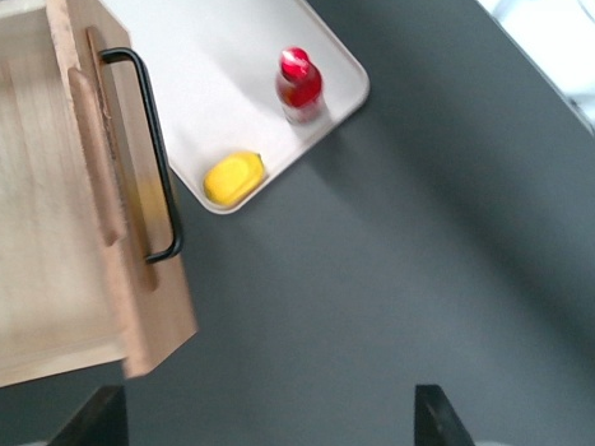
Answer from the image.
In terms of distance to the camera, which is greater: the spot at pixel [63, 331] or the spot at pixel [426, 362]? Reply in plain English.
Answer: It would be the spot at pixel [426, 362].
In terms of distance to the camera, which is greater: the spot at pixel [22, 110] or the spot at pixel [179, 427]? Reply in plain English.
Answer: It would be the spot at pixel [179, 427].
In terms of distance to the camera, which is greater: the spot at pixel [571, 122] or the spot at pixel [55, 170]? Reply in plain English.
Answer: It would be the spot at pixel [571, 122].
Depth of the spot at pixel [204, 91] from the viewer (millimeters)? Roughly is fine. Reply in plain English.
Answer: I'd say 651 millimetres.
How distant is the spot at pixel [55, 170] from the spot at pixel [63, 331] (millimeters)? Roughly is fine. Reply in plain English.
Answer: Somewhere around 139 millimetres.
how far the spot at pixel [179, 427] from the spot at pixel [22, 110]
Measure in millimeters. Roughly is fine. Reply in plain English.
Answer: Straight line: 443 millimetres.
